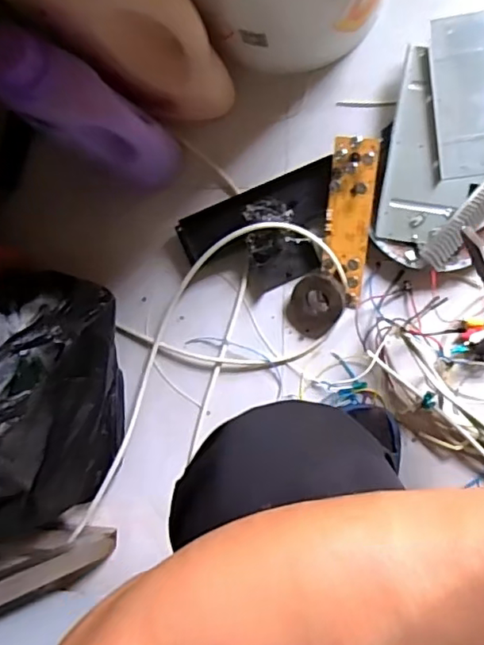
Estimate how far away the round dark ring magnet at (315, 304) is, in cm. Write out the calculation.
Endpoints: (337, 278), (294, 329)
Physical size ≈ 8.5 cm
Size in pixels = √((337 - 294)² + (329 - 278)²) = 67 px
Focal length ≈ 560 px
Distance = focal length × physical size / size in pixels = 560 × 8.5 / 67 = 71.0 cm
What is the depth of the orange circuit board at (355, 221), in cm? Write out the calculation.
Endpoints: (369, 137), (350, 304)
Physical size ≈ 21.1 cm
Size in pixels = √((369 - 350)² + (304 - 137)²) = 168 px
Distance = focal length × physical size / size in pixels = 560 × 21.1 / 168 = 70.3 cm
